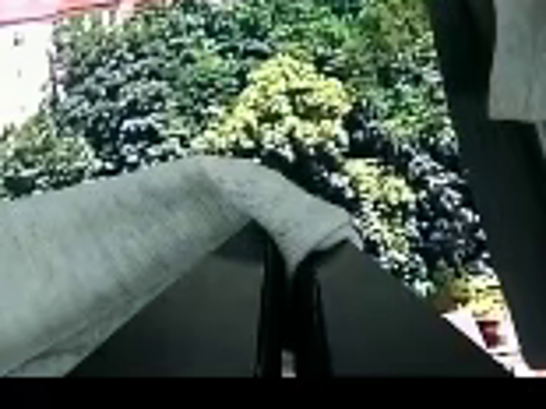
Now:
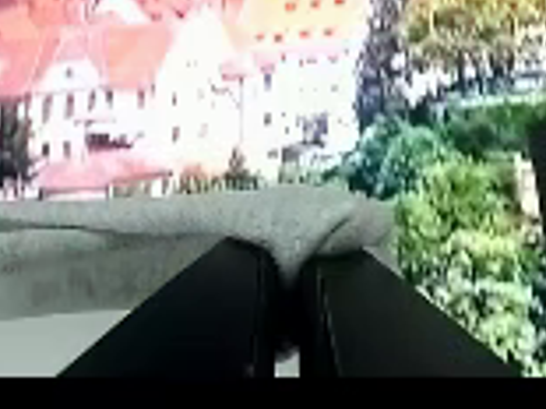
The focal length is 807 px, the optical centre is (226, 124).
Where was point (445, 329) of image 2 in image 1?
on the gripper
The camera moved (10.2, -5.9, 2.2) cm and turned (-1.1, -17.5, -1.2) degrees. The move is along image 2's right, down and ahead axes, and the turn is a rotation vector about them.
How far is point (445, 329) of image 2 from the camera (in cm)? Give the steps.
Same point in image 1: it moves with the camera, so can't triangulate
Depth ~ 11.6 cm
